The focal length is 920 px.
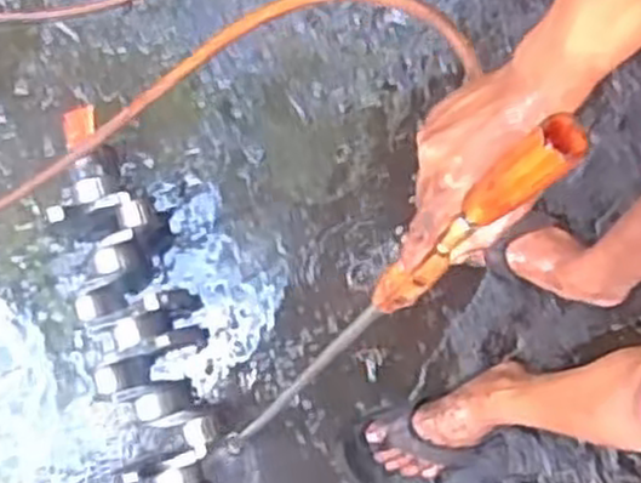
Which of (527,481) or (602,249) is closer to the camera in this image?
(602,249)

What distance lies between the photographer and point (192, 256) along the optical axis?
137.3cm

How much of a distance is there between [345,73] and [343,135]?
3.75 inches

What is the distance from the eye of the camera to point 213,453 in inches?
48.91

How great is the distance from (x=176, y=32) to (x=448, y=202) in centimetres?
92.8

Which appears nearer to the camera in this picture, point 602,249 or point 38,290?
point 602,249

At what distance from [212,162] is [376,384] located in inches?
16.01

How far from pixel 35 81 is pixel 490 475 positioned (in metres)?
0.891

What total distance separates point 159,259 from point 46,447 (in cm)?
31.4

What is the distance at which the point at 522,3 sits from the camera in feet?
4.797

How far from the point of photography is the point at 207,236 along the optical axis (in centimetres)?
137.6

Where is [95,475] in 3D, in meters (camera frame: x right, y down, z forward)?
(-0.323, 0.334, 1.332)

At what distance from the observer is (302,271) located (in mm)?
1381

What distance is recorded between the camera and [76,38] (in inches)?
54.60

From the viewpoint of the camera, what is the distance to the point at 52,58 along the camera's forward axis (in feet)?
4.595

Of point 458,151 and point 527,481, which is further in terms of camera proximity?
point 527,481

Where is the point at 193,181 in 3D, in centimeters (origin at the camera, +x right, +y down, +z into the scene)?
(-19.0, -9.0, 137.7)

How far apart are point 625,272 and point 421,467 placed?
0.389m

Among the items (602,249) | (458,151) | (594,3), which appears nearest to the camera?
(594,3)

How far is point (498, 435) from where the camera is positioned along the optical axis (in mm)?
1309

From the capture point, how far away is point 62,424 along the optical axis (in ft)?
4.409

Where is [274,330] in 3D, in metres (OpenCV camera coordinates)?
(-0.068, 0.131, 1.371)

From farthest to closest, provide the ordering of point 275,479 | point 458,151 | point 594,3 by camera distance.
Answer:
point 275,479, point 458,151, point 594,3
